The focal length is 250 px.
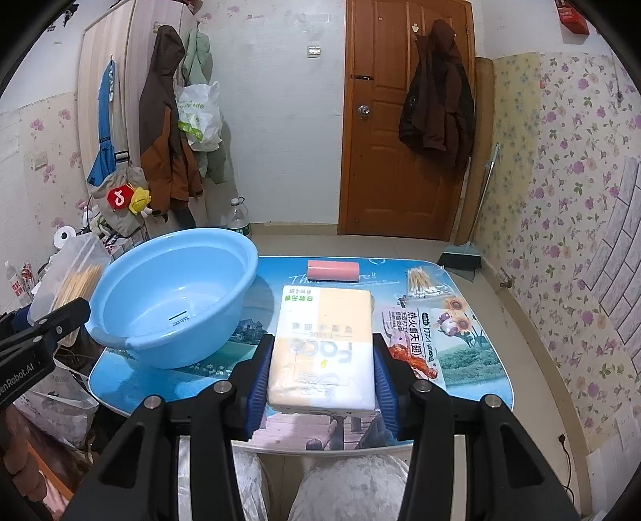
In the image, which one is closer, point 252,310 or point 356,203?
point 252,310

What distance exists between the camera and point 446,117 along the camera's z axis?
1071 millimetres

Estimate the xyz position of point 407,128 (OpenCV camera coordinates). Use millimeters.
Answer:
(525, -893, 1232)

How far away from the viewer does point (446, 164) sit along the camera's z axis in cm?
127.7

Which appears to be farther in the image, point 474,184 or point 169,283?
point 474,184

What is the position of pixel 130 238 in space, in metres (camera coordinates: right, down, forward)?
(-0.856, -0.163, 0.848)

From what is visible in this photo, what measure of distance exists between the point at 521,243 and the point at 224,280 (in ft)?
4.709

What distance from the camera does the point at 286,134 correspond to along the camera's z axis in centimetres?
136.9

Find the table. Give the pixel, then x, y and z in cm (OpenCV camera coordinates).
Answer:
(460, 380), at (17.2, 13.1, 24.7)

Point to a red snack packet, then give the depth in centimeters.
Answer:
(416,340), 29.9 centimeters

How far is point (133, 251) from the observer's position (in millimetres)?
314

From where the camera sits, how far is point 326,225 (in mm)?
1737

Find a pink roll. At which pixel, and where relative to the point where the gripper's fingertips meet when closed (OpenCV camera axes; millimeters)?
(332, 270), offset (18, -43, 276)

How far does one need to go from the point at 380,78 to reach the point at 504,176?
97.1cm

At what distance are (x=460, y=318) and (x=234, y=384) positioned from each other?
0.365m

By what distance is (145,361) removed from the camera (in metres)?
0.210

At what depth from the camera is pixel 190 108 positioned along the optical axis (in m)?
0.843

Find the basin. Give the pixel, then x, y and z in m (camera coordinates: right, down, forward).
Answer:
[172,296], at (-0.249, 0.037, 0.355)

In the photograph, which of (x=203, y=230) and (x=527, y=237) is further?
(x=527, y=237)

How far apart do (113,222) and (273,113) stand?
3.662ft

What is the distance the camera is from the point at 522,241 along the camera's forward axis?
3.304 feet
